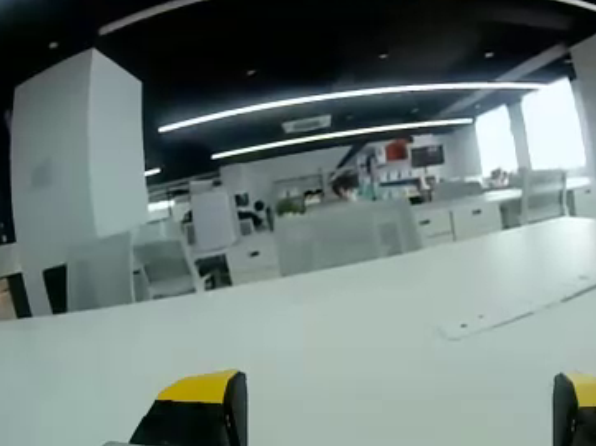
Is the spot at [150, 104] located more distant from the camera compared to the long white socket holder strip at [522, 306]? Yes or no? Yes.
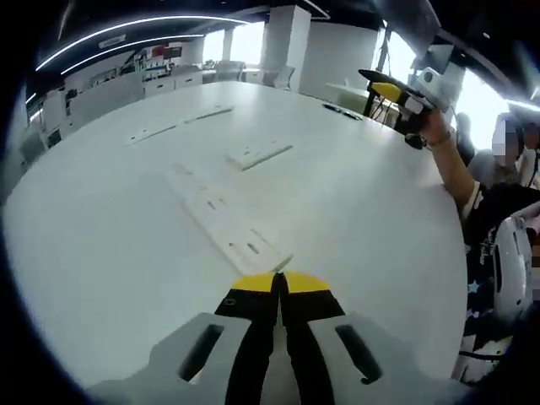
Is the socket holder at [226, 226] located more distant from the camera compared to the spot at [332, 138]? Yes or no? No.
